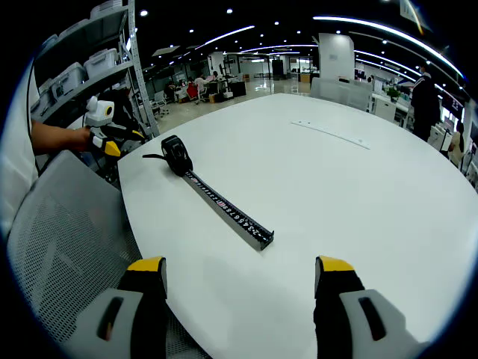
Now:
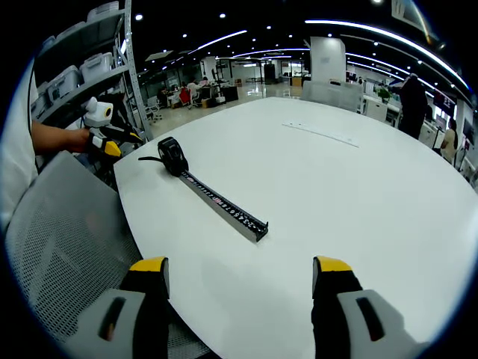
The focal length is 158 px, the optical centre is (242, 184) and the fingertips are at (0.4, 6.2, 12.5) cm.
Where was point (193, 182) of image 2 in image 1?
[197, 183]
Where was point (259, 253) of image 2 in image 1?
[263, 261]
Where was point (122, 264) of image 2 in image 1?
[123, 266]
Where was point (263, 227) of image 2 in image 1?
[268, 236]
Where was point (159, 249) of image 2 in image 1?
[161, 249]
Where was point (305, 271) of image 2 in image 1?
[308, 273]
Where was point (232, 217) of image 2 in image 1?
[236, 223]
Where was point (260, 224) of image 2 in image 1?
[265, 232]
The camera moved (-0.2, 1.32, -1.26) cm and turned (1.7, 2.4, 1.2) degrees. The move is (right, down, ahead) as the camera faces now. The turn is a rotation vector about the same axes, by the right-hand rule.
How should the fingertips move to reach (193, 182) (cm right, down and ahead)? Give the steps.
Same point in image 1: (197, 183)
Lens distortion: small
With the camera's turn undone = (197, 183) rotated by (-1.7, -2.4, -1.2) degrees = (190, 189)
Parallax in y = 189 - 182 = 7 px, too small to triangulate
Depth by eye ≈ 32.1 cm
Right of the camera ≈ -10.1 cm
Down from the camera ≈ -0.5 cm
From the fingertips = (right, down, depth) - fingertips = (-10.1, -0.5, 32.1) - (0.4, 6.2, 12.5) = (-10.5, -6.7, 19.6) cm
Between the fingers? no
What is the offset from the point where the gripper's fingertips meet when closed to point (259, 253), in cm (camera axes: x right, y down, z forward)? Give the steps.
Same point in image 1: (263, 261)
Lens distortion: too large to triangulate
Depth by eye ≈ 19.6 cm
Right of the camera ≈ 2.3 cm
Down from the camera ≈ 9.3 cm
From the fingertips = (right, down, depth) - fingertips = (2.3, 9.3, 19.6) - (0.4, 6.2, 12.5) = (1.9, 3.1, 7.1) cm
Between the fingers? no
